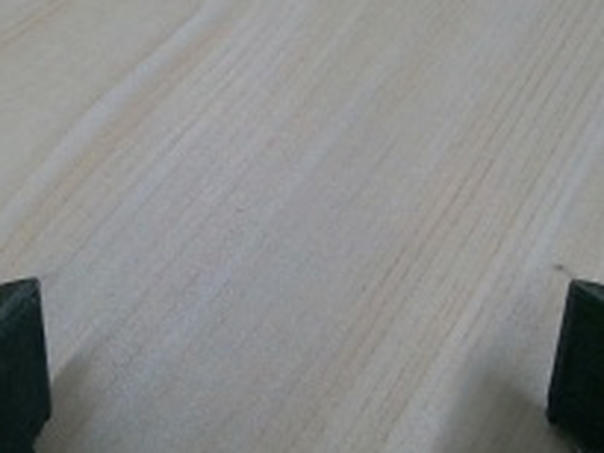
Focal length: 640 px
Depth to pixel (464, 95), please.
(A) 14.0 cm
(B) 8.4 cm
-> (A) 14.0 cm
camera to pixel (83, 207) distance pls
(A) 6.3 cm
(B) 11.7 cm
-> (B) 11.7 cm
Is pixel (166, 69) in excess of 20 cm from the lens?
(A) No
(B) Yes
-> (A) No
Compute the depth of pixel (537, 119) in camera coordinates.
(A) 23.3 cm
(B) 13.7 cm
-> (B) 13.7 cm
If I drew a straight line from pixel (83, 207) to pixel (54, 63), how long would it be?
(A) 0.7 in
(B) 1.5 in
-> (B) 1.5 in
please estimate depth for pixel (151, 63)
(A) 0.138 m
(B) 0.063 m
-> (A) 0.138 m
